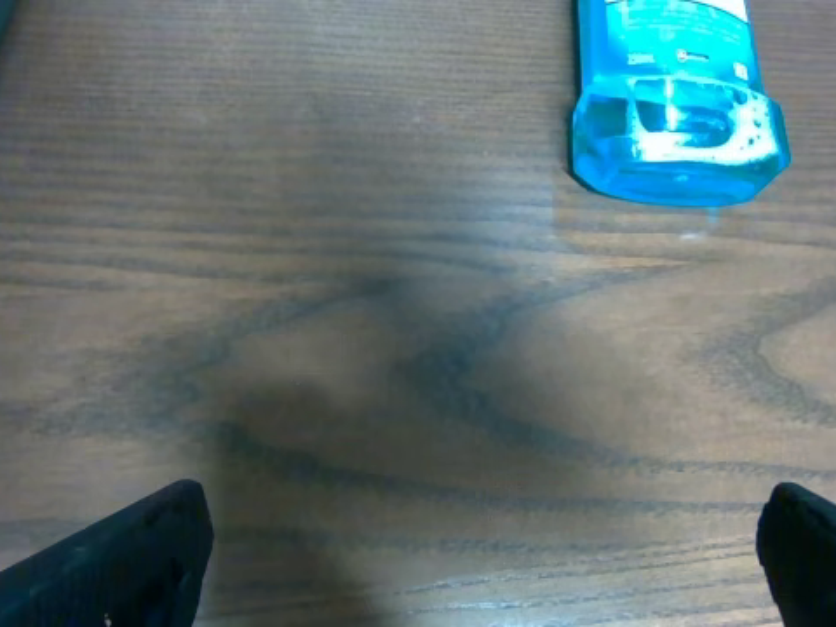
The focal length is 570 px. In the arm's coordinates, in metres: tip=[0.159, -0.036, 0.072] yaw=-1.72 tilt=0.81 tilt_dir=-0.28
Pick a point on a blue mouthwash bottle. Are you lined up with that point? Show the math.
Blue mouthwash bottle: at (678, 122)
Where the gripper would land if lowered straight down: (436, 516)
Error right in the picture ≈ 0.072 m
Error up in the picture ≈ 0.124 m
Picture right, in the arm's axes = (cos(yaw), sin(yaw)) = (cos(-1.72), sin(-1.72)) = (-0.149, -0.989)
Picture up, in the arm's axes = (-sin(yaw), cos(yaw)) = (0.989, -0.149)
Move = error right · picture right + error up · picture up = 0.072 · (-0.149, -0.989) + 0.124 · (0.989, -0.149) = (0.112, -0.090) m
Target = tip + move = (0.159, -0.036) + (0.112, -0.090) = (0.271, -0.126) m
Distance to move = √(0.112² + (-0.090)²) = 0.144 m
Lined up (within 0.02 m)? 0.144 ≥ 0.02, so no
